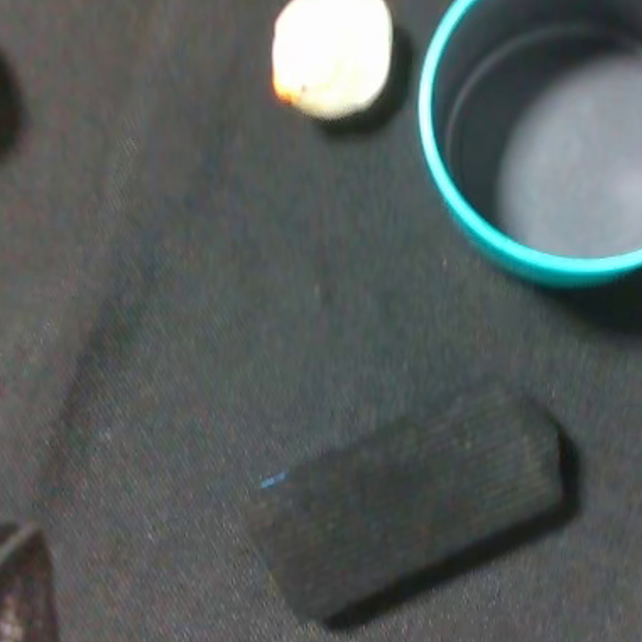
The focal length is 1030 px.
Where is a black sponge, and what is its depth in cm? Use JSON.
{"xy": [364, 516], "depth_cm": 37.6}
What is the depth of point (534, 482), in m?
0.38
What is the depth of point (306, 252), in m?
0.41
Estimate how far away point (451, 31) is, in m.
0.36
